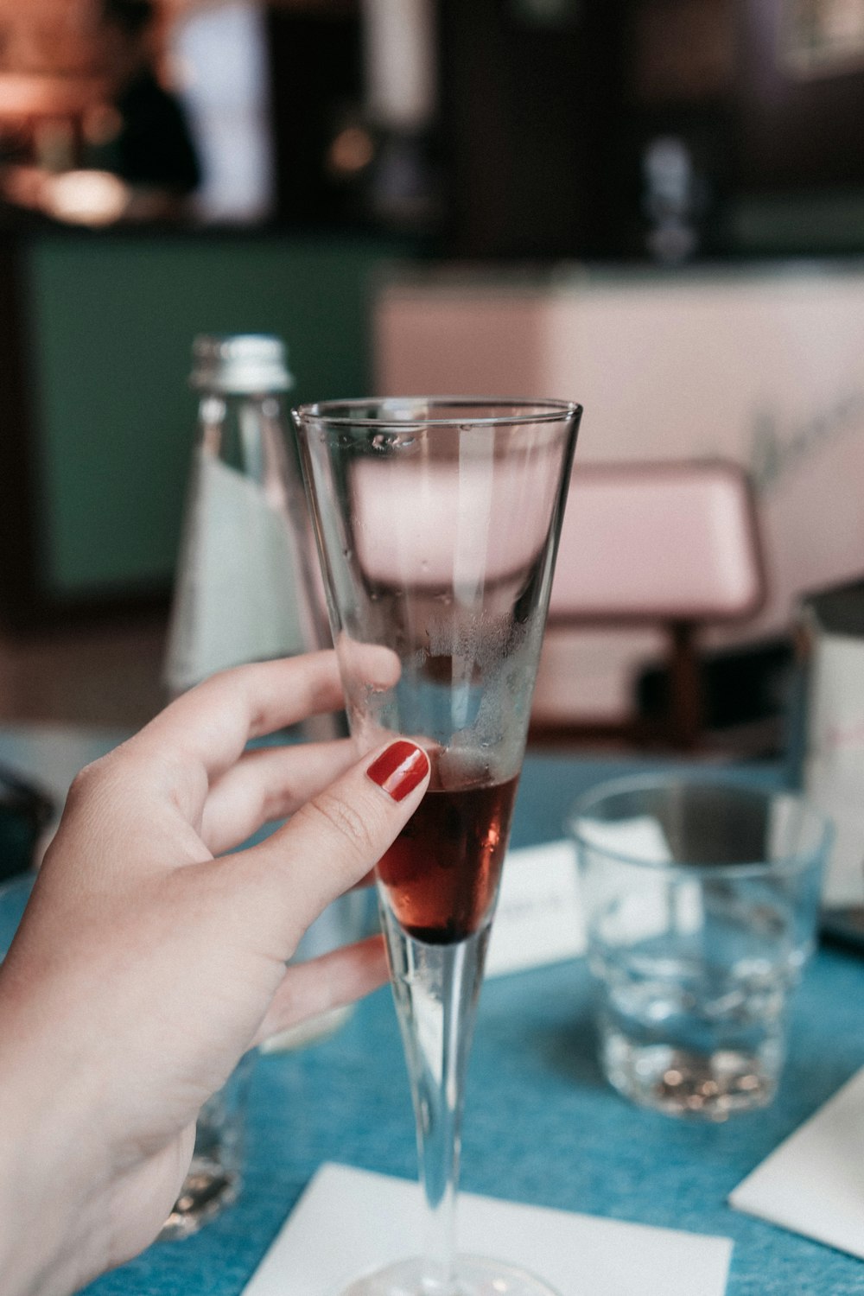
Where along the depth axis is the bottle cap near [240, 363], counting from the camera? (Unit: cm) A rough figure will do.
Around 63 cm.
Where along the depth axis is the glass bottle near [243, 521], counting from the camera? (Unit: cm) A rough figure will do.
Around 64 cm.
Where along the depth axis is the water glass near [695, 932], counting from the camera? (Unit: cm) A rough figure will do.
Around 65 cm.
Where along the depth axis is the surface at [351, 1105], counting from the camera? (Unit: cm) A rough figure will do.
Around 59 cm.
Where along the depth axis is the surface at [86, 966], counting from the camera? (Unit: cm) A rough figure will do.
Around 47 cm.
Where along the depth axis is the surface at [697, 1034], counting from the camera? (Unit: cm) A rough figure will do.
Around 61 cm.
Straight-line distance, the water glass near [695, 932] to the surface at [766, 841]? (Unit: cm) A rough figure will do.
Around 4 cm.
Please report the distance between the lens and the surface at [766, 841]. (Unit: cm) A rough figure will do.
Around 65 cm.
